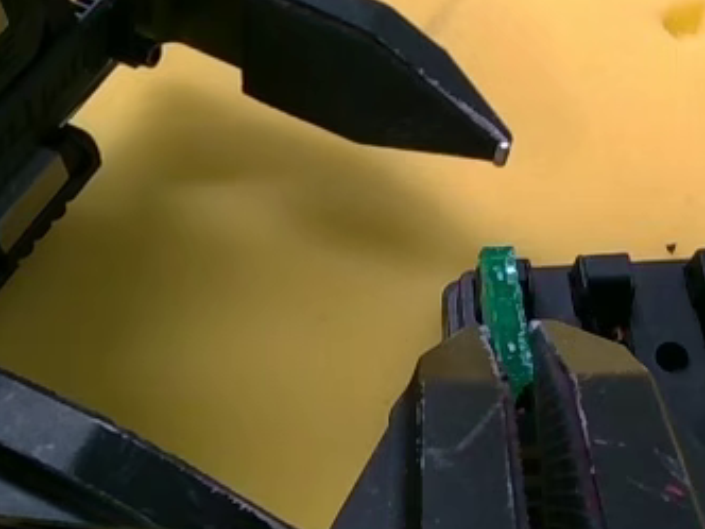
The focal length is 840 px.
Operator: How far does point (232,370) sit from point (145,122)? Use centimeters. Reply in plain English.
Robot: I'd say 6.5 cm.
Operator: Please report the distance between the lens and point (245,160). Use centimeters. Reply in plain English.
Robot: Around 17.7 cm.
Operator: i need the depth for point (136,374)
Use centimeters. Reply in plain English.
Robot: 15.4 cm, roughly.
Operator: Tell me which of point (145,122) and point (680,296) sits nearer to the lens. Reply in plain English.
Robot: Point (680,296) is closer.
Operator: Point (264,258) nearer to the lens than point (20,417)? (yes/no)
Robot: no
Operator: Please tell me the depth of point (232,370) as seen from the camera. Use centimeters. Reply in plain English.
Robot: Around 15.2 cm.
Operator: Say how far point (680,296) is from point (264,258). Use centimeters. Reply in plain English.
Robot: ~7.8 cm
